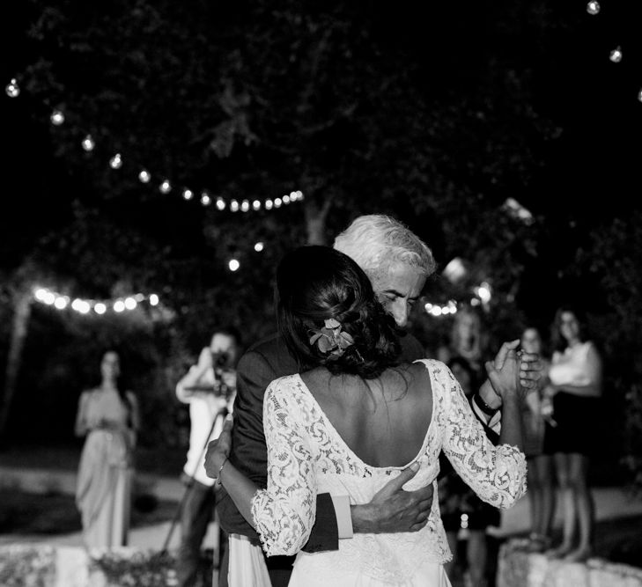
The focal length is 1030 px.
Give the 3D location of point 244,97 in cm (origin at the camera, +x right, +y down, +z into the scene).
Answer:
(-71, -182, 959)

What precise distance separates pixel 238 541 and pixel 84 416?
19.2ft

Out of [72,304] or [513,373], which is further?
[72,304]

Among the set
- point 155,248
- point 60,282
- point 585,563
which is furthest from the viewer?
point 60,282

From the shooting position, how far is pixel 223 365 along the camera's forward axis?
6957 millimetres

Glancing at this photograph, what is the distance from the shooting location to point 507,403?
2.81 m

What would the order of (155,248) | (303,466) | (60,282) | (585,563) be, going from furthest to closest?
(60,282), (155,248), (585,563), (303,466)

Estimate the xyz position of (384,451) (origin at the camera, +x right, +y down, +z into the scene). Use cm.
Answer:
(16, 40, 261)

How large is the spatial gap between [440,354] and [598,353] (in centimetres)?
117

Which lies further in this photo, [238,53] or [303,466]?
[238,53]

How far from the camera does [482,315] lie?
408 inches

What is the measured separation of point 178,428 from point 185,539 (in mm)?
10534

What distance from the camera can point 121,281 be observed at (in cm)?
1180

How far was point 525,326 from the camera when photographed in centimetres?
1043

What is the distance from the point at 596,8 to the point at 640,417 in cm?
375

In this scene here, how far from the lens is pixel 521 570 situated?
7.03 meters

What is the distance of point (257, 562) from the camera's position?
318cm

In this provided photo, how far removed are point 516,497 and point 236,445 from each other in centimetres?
88

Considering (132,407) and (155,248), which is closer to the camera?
(132,407)

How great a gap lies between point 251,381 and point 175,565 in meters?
4.27

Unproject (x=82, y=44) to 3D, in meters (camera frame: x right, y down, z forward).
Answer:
(-2.25, -2.35, 9.74)

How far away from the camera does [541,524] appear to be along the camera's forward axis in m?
7.85

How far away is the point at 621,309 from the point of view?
891cm
